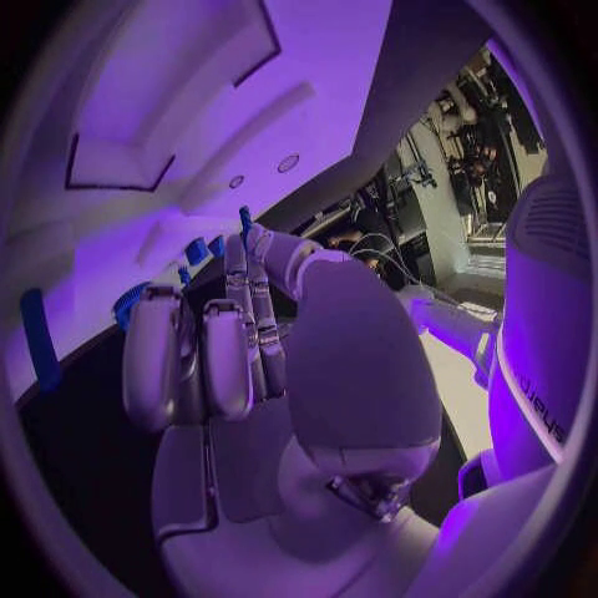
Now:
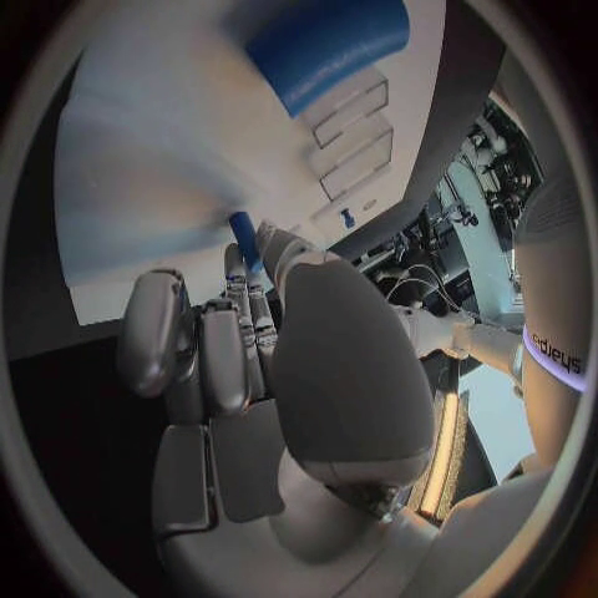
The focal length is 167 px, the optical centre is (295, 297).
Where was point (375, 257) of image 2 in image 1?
[329, 215]
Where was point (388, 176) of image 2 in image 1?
[314, 112]
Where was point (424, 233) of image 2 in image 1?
[380, 194]
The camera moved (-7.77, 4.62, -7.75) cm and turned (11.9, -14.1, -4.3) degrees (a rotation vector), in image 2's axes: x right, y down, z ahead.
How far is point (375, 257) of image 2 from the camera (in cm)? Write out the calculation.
In image 1: (329, 215)
Lens distortion: too large to triangulate
Estimated depth ≈ 156.1 cm
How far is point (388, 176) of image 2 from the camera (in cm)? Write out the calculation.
In image 1: (314, 112)
Lens distortion: too large to triangulate
Estimated depth ≈ 18.0 cm
